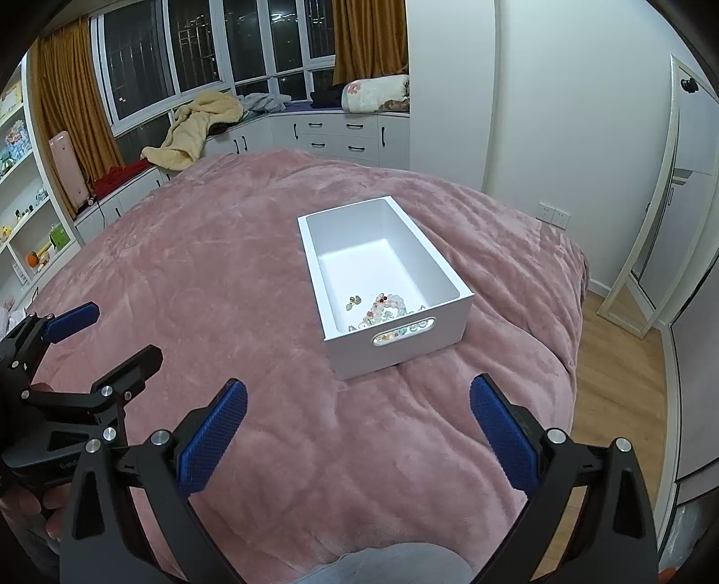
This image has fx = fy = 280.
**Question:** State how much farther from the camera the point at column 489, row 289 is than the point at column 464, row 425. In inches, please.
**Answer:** My estimate is 5.8 inches.

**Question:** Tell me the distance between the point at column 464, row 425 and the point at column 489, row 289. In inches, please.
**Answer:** The distance is about 9.5 inches.

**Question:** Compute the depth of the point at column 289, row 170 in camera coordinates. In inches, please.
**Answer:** The depth is 33.7 inches.

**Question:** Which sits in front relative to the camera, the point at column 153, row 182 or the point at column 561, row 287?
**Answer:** Looks like the point at column 561, row 287.

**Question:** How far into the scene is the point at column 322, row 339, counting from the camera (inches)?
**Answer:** About 16.2 inches from the camera.

